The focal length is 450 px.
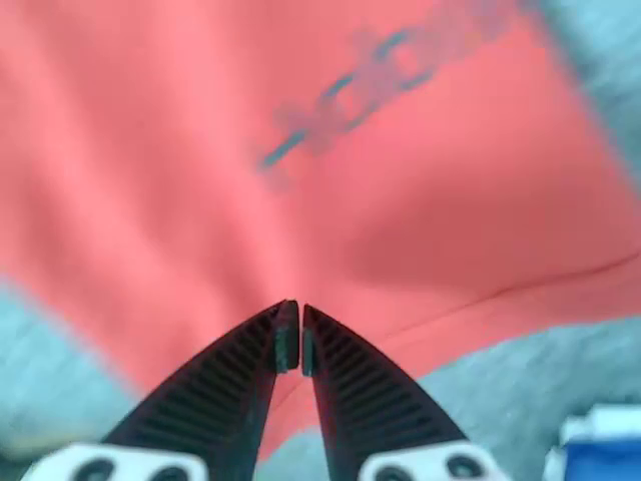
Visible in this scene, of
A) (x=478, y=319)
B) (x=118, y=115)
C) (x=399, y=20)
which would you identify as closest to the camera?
(x=399, y=20)

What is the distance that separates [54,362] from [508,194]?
0.183 metres

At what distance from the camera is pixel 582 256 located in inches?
5.17

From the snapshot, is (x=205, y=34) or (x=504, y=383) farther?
(x=504, y=383)

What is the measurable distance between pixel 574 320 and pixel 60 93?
16.5 cm

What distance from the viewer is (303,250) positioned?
0.141 m

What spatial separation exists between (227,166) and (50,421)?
0.165 m

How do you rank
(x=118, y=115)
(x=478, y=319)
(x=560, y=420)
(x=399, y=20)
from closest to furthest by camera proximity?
(x=399, y=20), (x=118, y=115), (x=478, y=319), (x=560, y=420)

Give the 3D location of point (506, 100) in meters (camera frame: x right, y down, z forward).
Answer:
(0.043, -0.034, 0.110)

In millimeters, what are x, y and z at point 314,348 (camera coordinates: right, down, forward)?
(-4, 27, 114)

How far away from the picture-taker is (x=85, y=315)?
168 mm

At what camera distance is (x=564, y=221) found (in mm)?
126

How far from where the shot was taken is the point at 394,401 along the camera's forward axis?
0.301ft

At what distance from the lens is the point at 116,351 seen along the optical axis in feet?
0.580

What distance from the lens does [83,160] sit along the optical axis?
0.132 meters

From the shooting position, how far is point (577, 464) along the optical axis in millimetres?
149

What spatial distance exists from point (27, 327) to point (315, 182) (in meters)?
0.132

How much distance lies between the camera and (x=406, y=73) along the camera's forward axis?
4.30 inches

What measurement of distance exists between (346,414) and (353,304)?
63mm

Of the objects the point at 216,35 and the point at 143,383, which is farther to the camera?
the point at 143,383

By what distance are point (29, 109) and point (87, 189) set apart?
2.6cm

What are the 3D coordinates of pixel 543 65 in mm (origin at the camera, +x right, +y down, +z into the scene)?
(49, -41, 105)
